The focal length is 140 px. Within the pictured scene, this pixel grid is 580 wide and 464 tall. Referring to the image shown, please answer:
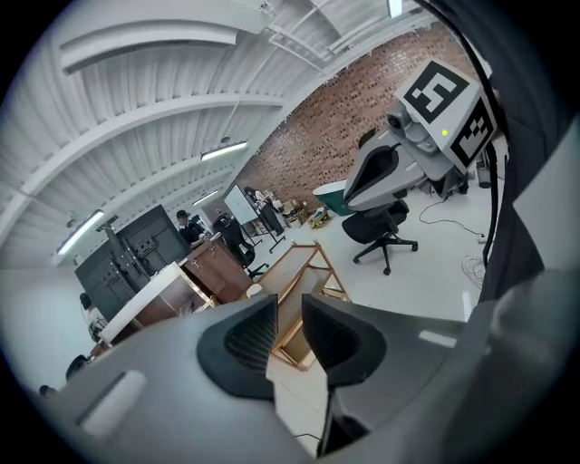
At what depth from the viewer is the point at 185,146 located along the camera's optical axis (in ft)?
6.832

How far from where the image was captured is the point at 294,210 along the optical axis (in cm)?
362.8

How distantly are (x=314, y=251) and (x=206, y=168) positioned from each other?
4.456 meters

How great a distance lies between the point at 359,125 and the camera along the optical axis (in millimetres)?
1966

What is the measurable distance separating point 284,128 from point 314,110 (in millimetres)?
878

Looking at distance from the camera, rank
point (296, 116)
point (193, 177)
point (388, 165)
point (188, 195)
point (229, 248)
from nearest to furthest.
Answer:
point (388, 165) → point (229, 248) → point (296, 116) → point (193, 177) → point (188, 195)

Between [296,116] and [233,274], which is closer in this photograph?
[233,274]

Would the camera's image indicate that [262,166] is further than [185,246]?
Yes

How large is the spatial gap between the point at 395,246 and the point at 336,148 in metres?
2.251

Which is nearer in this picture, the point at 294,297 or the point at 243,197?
the point at 294,297

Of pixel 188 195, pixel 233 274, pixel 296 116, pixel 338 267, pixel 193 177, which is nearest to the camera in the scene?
pixel 233 274

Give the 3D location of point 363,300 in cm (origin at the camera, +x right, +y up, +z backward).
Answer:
(62.0, -58.5, -99.6)

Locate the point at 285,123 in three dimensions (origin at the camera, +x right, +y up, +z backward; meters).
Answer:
(-0.094, 2.502, -2.704)

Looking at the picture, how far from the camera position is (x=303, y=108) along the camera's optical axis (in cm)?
227.9

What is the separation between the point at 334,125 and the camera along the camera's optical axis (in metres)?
2.199

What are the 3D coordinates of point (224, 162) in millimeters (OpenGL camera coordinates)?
(-2211, 2308, -4075)

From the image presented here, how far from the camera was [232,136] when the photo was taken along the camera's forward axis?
290.3cm

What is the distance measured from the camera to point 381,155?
0.140 m

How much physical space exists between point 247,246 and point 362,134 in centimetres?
285.3

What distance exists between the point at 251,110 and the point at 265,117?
0.642m

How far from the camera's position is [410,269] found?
932 millimetres

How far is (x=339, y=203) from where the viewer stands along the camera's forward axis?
2499 mm

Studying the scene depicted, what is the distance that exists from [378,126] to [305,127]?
1467 millimetres
